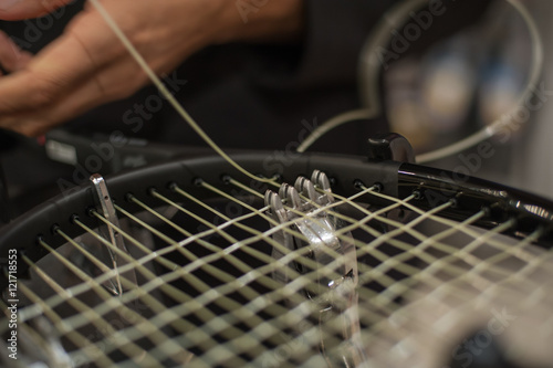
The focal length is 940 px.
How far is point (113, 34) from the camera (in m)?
0.553
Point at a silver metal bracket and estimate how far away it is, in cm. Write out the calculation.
Pixel: (112, 238)
Endpoints: (98, 175), (123, 292)
Size in pixels = sqrt((123 - 98)**2 + (292 - 175)**2) = 120 px
Real size ~ 5.9 cm
Distance = focal length * real size / size in pixels = 940 * 5.9 / 120 = 46.2 cm
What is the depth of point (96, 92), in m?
0.574
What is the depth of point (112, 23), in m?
0.549
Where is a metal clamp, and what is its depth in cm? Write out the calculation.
Pixel: (323, 254)
Endpoints: (296, 181), (354, 365)
Size in pixels = sqrt((354 - 296)**2 + (365 - 181)**2) = 193 px
Real size ~ 9.1 cm
Distance = focal length * real size / size in pixels = 940 * 9.1 / 193 = 44.3 cm
